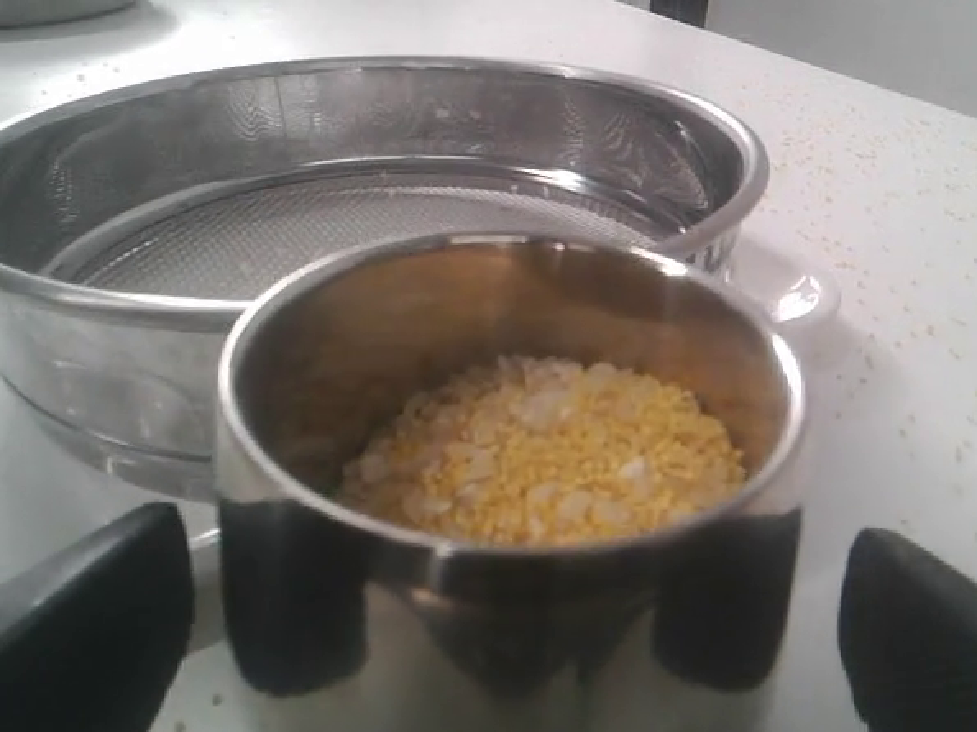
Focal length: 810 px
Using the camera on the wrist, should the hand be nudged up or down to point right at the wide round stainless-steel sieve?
Up.
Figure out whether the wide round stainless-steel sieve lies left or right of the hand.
Left.
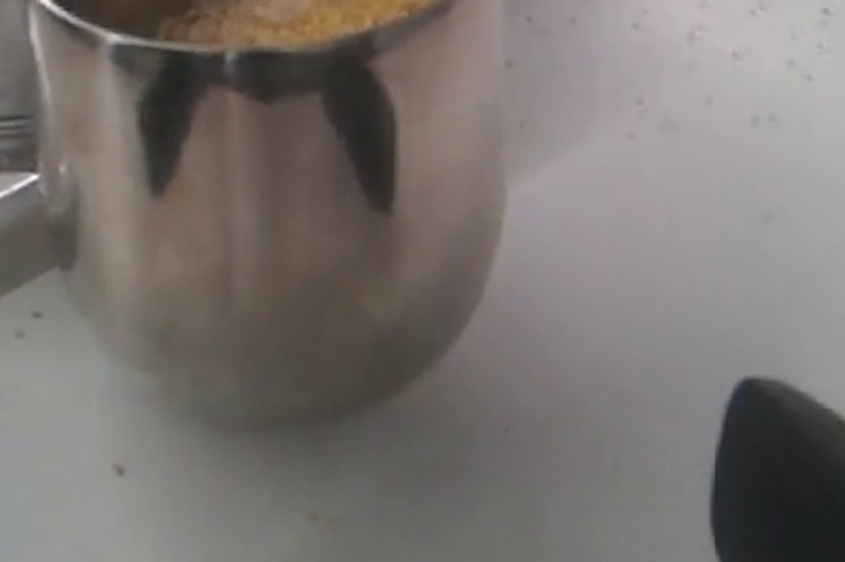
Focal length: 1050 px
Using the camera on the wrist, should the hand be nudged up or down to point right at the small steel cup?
Up.
